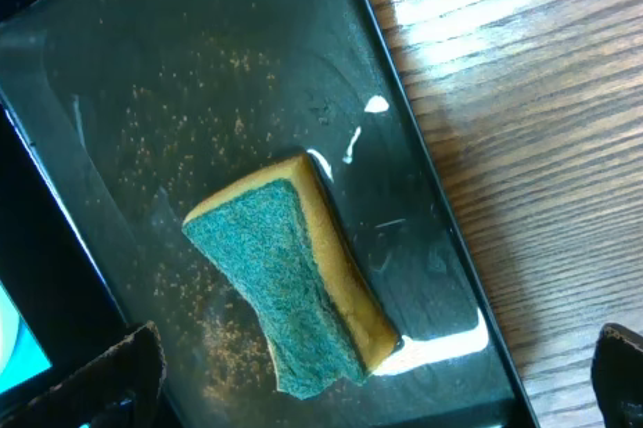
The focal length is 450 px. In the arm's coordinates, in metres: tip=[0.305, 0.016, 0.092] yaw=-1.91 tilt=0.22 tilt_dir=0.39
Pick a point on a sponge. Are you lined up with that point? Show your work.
Sponge: at (300, 274)
Spot straight below the gripper: (411, 203)
Gap right in the picture ≈ -0.041 m
Gap up in the picture ≈ -0.023 m
Picture right, in the arm's axes = (cos(yaw), sin(yaw)) = (cos(-1.91), sin(-1.91)) = (-0.333, -0.943)
Picture up, in the arm's axes = (-sin(yaw), cos(yaw)) = (0.943, -0.333)
Move = gap right × picture right + gap up × picture up = -0.041 × (-0.333, -0.943) + (-0.023) × (0.943, -0.333) = (-0.008, 0.046) m
Goal = tip + move = (0.305, 0.016) + (-0.008, 0.046) = (0.297, 0.062) m
Length of the move = √((-0.008)² + 0.046²) = 0.047 m
Lined up (within 0.02 m)? 0.047 ≥ 0.02, so no
